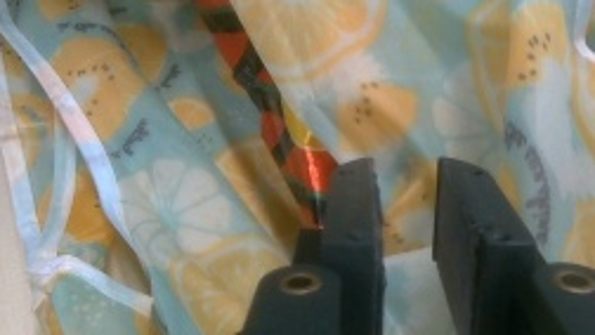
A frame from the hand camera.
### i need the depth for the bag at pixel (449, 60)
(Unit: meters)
Around 0.160 meters.

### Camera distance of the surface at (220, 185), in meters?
0.194 meters, roughly.

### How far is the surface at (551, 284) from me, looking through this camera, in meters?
I'd estimate 0.066 meters.

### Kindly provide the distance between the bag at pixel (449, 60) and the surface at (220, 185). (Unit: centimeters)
About 9.3 centimeters, straight-line.

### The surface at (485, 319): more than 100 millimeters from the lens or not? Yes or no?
no

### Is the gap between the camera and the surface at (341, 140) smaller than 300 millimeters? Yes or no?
yes

